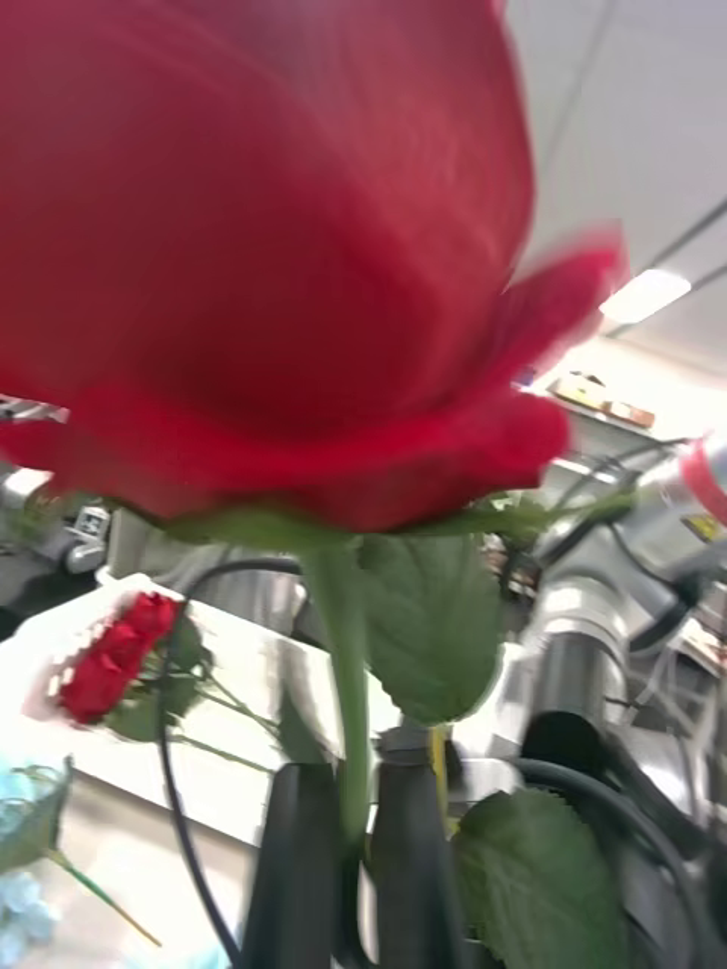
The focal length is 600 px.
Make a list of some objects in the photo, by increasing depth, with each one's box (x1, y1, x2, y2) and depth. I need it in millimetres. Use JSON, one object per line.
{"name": "light blue flower", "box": [15, 901, 59, 945], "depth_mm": 428}
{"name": "light blue flower", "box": [126, 948, 230, 969], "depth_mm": 446}

